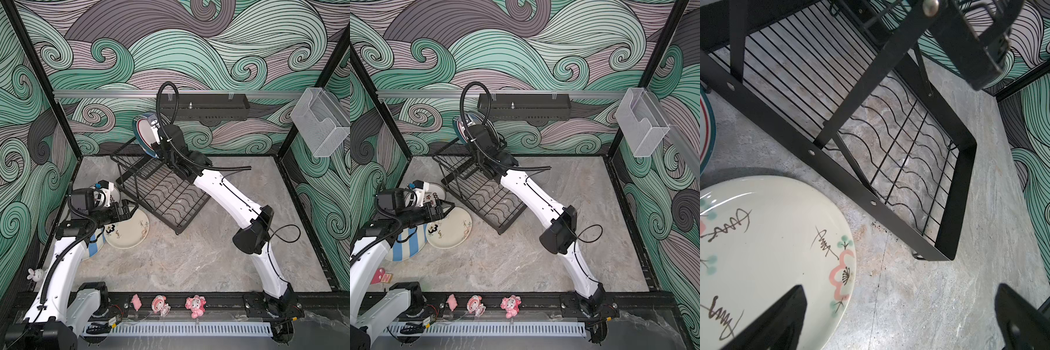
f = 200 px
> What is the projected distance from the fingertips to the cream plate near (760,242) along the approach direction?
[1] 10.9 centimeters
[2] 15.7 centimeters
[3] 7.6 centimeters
1
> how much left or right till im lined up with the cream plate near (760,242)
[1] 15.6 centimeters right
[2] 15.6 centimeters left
2
